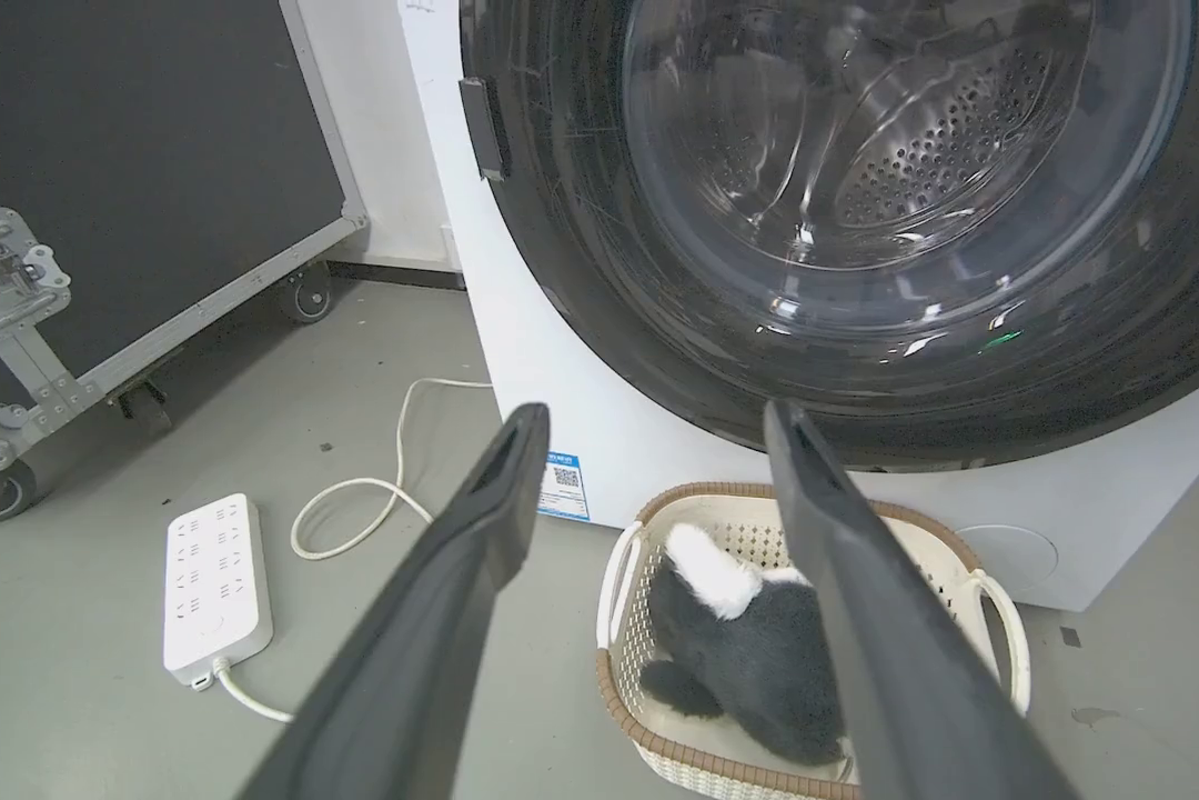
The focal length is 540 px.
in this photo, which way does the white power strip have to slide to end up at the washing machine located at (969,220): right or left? right
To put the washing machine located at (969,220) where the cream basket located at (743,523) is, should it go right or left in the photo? left
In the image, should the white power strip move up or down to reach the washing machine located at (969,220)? up
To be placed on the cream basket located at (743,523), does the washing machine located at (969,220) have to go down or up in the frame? down
